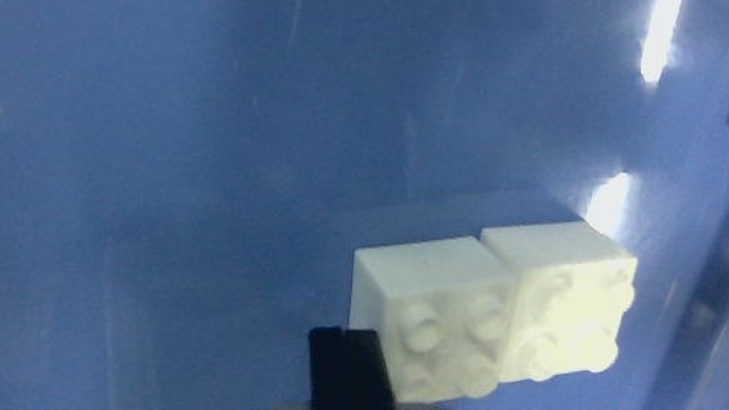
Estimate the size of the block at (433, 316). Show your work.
Real size ≈ 3.5 cm
Opposite edges: (425, 243), (443, 398)
Size in the image = √((443 - 425)² + (398 - 243)²) = 156 px
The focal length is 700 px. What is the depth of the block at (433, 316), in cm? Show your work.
Distance = focal length × real size / size in the image = 700 × 3.5 / 156 = 15.7 cm
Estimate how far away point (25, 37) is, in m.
0.132
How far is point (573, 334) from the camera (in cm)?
16.8
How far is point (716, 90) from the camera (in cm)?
18.5
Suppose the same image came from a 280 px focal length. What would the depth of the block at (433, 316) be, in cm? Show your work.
Distance = focal length × real size / size in the image = 280 × 3.5 / 156 = 6.3 cm
